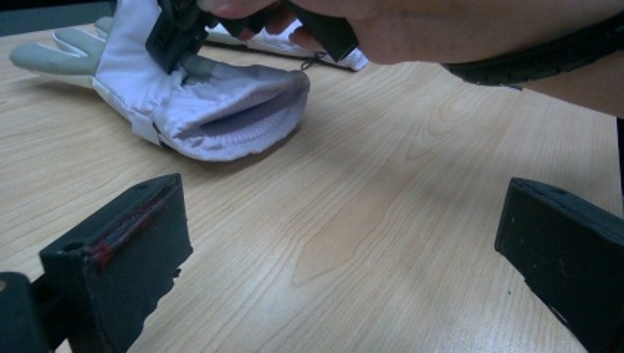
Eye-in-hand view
For this image, determine the depth of the surface at [570, 158]. Roughly is fine.
Answer: The depth is 25 cm.
Distance of the surface at [137, 169] from camera < 10 cm?
Answer: No
How much further away from here is the surface at [555, 180] than the surface at [108, 312]? Roughly is fine.
Answer: Close to 17 cm.
Given the surface at [290, 184] and the surface at [77, 239], return the one closer to the camera.
Answer: Going with the surface at [77, 239].
How far is the surface at [108, 312] away from the surface at [137, 169]? Roughly is fine.
Answer: Best guess: 16 cm.
If I'm looking through this camera, how far away is the surface at [290, 199]? Roughly is fine.
Answer: Somewhere near 19 cm.
I'd like to know the distance between the surface at [77, 239] and the surface at [290, 184]. Roughly is fine.
Answer: Just about 15 cm.
